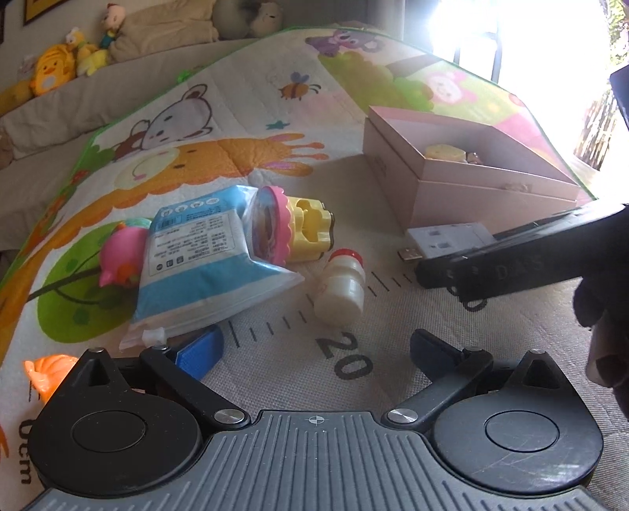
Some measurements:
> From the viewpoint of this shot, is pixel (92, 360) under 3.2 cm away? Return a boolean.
False
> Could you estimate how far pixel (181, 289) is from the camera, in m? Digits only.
0.138
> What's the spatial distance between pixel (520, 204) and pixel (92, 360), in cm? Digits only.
30.5
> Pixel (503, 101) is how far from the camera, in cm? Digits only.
44.8
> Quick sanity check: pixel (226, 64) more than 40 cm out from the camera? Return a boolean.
True
